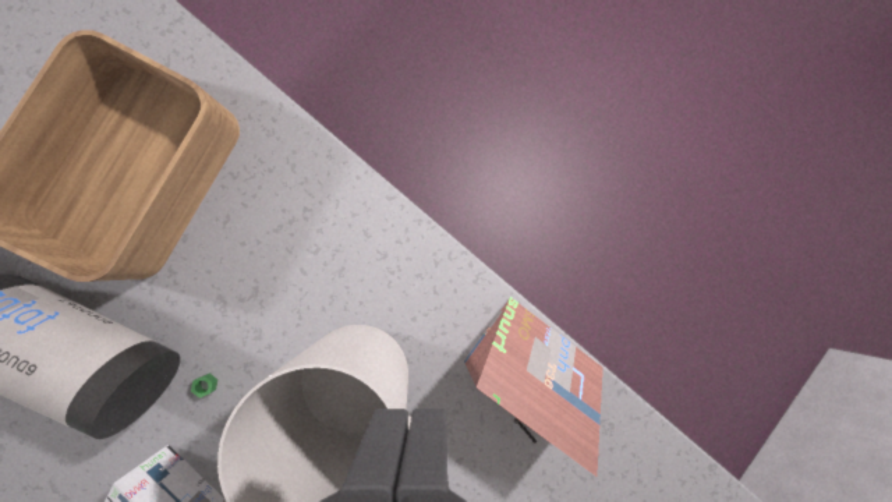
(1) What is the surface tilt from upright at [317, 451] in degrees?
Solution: Around 0 degrees.
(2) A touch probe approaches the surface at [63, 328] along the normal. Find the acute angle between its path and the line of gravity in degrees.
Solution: Around 58 degrees.
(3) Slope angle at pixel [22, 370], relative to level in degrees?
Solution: Around 5 degrees.
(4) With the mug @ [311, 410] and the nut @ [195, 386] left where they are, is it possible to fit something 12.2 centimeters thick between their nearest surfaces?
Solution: No.
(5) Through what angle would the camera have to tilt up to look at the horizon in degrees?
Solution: Around 84 degrees.
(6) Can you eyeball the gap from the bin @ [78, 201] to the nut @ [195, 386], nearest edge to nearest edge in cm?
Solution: Around 7.8 centimeters.
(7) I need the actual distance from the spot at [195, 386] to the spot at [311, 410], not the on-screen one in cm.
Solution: Around 8.0 centimeters.
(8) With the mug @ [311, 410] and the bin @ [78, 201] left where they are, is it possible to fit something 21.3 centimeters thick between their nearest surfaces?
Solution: No.
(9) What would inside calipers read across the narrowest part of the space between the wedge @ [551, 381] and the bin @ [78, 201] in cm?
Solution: Around 22.3 centimeters.
